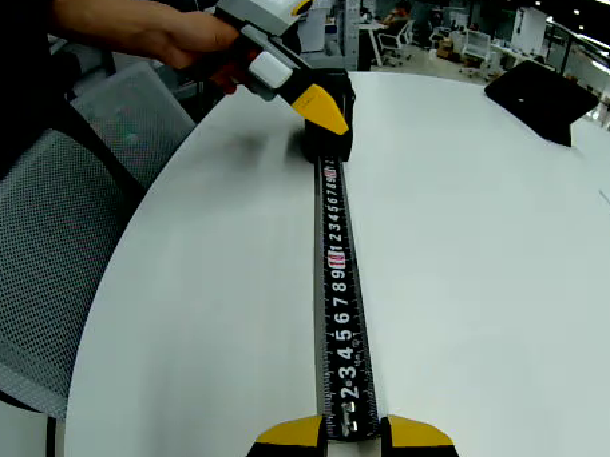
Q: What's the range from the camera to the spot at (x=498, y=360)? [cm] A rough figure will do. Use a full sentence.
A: The depth of the spot at (x=498, y=360) is 12 cm.
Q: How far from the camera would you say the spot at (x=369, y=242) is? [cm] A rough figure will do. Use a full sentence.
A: In camera coordinates, the spot at (x=369, y=242) has a depth of 19 cm.
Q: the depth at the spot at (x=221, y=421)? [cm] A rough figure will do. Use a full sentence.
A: In camera coordinates, the spot at (x=221, y=421) has a depth of 12 cm.
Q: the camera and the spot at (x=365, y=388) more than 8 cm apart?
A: yes
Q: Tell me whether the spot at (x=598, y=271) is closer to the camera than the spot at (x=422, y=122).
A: yes
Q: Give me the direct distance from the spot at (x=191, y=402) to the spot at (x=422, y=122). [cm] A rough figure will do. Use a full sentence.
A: In the real scene, the spot at (x=191, y=402) and the spot at (x=422, y=122) are separated by 39 cm, point to point.
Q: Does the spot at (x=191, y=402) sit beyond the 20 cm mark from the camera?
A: no
